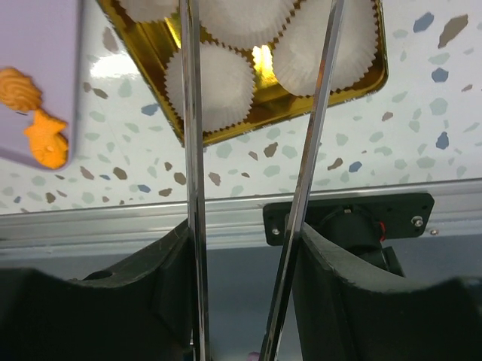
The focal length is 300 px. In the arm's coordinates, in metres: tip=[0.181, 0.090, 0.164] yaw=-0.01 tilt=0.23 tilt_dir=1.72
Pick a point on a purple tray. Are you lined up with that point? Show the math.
Purple tray: pixel (39, 30)
Going straight down, the gripper lands at: (251, 113)
Gap right in the picture ≈ -0.178 m
Gap up in the picture ≈ 0.060 m
Picture right, in the arm's axes = (cos(yaw), sin(yaw)) = (cos(-0.01), sin(-0.01)) = (1.000, -0.010)
Picture up, in the arm's axes = (-sin(yaw), cos(yaw)) = (0.010, 1.000)
Move = gap right · picture right + gap up · picture up = -0.178 · (1.000, -0.010) + 0.060 · (0.010, 1.000) = (-0.177, 0.062) m
New position = tip + move = (0.181, 0.090) + (-0.177, 0.062) = (0.004, 0.152) m
Length of the move = √((-0.177)² + 0.062²) = 0.188 m
Lined up (within 0.02 m)? 0.188 ≥ 0.02, so no
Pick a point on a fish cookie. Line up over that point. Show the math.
Fish cookie: pixel (20, 95)
Going straight down, the gripper lands at: (251, 113)
Gap right in the picture ≈ -0.212 m
Gap up in the picture ≈ 0.008 m
Picture right, in the arm's axes = (cos(yaw), sin(yaw)) = (cos(-0.01), sin(-0.01)) = (1.000, -0.010)
Picture up, in the arm's axes = (-sin(yaw), cos(yaw)) = (0.010, 1.000)
Move = gap right · picture right + gap up · picture up = -0.212 · (1.000, -0.010) + 0.008 · (0.010, 1.000) = (-0.212, 0.010) m
New position = tip + move = (0.181, 0.090) + (-0.212, 0.010) = (-0.031, 0.100) m
Length of the move = √((-0.212)² + 0.010²) = 0.212 m
Lined up before moving (within 0.02 m)? 0.212 ≥ 0.02, so no
